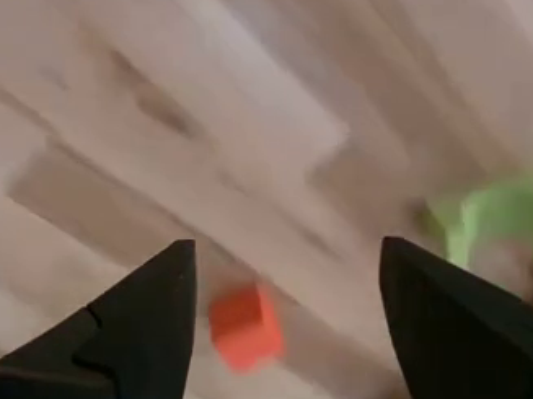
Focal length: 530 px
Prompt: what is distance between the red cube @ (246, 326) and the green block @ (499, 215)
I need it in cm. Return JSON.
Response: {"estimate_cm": 15.0}

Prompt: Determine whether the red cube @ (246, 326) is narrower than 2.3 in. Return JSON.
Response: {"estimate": true}

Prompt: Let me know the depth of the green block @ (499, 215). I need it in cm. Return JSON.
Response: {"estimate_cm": 28.9}

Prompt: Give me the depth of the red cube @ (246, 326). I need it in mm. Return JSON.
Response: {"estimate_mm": 270}

